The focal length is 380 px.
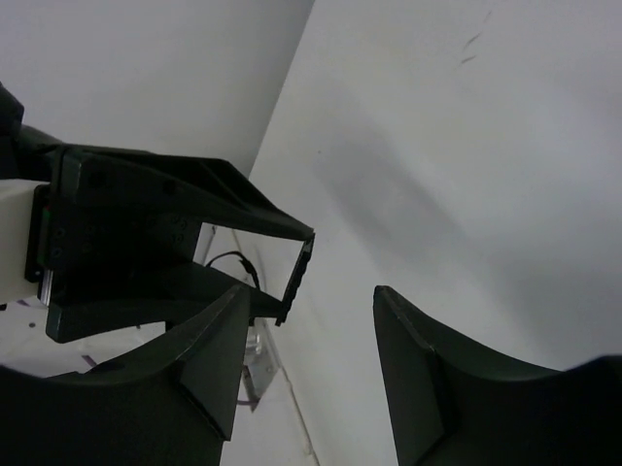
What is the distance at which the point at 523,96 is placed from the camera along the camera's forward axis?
29.7cm

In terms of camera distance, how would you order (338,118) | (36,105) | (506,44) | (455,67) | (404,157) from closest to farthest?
1. (506,44)
2. (455,67)
3. (404,157)
4. (338,118)
5. (36,105)

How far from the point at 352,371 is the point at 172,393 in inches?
15.64

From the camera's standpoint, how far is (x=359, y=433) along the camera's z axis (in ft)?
1.371

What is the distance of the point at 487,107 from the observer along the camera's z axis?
0.323 metres

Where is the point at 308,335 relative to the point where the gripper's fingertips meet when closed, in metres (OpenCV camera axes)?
(-0.010, 0.112, 0.374)

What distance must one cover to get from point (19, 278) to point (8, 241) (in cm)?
2.0

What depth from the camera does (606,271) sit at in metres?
0.239

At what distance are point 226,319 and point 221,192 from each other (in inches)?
4.95

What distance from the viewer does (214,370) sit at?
0.094m

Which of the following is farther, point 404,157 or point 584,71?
point 404,157

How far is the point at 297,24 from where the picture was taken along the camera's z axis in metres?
0.691

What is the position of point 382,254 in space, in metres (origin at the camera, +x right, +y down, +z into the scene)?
(0.070, 0.019, 0.416)

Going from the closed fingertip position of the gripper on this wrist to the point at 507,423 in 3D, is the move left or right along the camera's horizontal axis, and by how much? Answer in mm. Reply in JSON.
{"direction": "right", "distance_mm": 29}

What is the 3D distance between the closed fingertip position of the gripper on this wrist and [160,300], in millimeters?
101

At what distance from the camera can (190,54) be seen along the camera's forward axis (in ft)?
2.177

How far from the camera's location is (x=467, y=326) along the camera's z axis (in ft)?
1.044

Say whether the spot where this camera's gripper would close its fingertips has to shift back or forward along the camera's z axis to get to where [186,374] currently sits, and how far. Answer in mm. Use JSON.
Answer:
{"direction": "back", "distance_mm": 75}

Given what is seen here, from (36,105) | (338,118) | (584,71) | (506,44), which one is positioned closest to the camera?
(584,71)

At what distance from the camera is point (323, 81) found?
55.5 centimetres

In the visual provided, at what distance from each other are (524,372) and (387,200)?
0.360m

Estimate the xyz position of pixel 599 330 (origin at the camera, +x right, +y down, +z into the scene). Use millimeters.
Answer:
(178, 59, 240)

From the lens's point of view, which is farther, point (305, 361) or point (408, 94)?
point (305, 361)

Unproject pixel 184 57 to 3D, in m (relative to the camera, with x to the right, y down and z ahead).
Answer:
(-0.234, -0.315, 0.663)

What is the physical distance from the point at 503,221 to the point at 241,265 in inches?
20.71

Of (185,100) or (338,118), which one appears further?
(185,100)

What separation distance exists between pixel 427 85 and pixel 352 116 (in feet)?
0.404
